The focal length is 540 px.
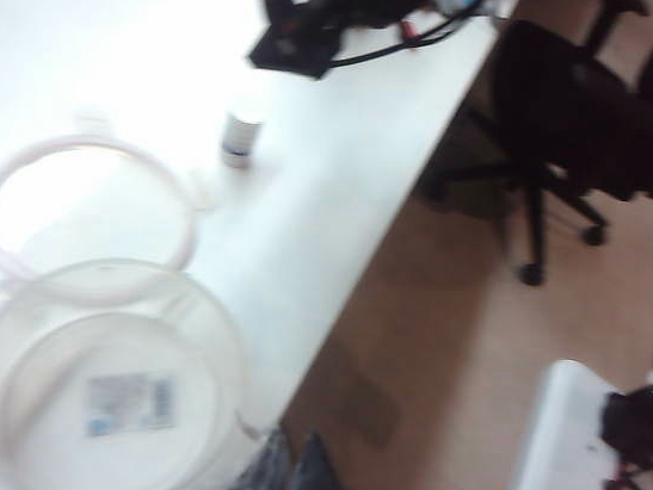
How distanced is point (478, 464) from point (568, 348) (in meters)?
0.51

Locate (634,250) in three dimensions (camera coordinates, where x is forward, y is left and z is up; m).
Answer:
(1.950, -1.127, -0.022)

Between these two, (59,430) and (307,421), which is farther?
(307,421)

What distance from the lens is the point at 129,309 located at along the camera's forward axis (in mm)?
424

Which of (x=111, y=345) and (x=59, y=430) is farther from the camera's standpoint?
(x=111, y=345)

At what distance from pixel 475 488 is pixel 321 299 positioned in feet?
3.32

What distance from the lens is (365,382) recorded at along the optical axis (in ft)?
4.33

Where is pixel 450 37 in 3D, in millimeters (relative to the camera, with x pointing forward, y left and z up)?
(790, -183, 307)

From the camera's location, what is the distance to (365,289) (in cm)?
145.2

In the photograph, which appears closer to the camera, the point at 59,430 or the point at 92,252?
the point at 59,430

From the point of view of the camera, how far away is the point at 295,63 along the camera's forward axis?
1.148ft

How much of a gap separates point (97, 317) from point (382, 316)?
3.518 ft

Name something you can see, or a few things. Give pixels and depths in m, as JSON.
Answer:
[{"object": "box", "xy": [100, 401], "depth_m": 0.387}, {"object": "black office chair", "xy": [565, 115], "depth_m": 1.339}]

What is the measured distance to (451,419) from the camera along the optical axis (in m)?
1.35

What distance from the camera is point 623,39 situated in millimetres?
2561

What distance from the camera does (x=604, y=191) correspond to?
1.45 m

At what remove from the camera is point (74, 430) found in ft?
1.22

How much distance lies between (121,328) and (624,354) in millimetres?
1681
